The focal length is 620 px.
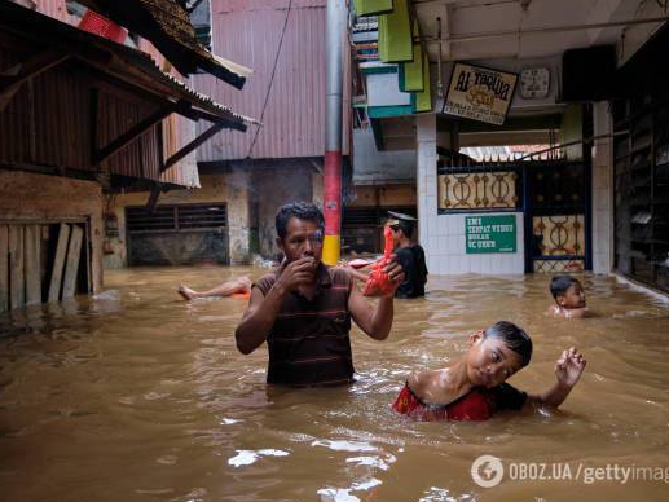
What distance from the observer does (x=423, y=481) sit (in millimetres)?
2566

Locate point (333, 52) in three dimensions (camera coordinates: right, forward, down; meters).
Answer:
(-0.03, 15.07, -4.85)

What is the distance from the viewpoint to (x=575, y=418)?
3361 millimetres

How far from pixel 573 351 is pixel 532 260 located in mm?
9691

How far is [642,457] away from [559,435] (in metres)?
0.42

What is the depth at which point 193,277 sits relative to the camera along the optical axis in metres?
14.0

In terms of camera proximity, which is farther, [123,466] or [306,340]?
[306,340]

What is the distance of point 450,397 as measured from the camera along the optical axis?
327 centimetres

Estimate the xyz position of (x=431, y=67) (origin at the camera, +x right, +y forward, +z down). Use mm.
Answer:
(1984, 12587, -3742)

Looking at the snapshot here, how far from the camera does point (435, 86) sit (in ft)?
41.7

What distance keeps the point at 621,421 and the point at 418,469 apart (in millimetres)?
1346

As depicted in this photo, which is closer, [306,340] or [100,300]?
[306,340]

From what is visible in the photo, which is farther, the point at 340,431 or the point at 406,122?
the point at 406,122

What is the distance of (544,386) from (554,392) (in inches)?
37.2

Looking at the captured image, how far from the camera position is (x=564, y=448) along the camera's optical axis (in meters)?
2.90

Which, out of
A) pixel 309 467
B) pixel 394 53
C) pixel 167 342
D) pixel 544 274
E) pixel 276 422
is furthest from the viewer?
pixel 544 274

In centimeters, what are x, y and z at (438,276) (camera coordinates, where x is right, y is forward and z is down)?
(207, 1232, 51)

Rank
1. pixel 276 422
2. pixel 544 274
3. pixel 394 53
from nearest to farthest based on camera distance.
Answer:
1. pixel 276 422
2. pixel 394 53
3. pixel 544 274

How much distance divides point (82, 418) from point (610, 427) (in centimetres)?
296

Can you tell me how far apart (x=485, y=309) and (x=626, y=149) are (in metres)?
4.92

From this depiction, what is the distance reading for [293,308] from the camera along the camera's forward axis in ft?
12.0

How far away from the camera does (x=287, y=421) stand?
11.2ft

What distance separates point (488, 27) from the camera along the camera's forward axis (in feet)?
34.6
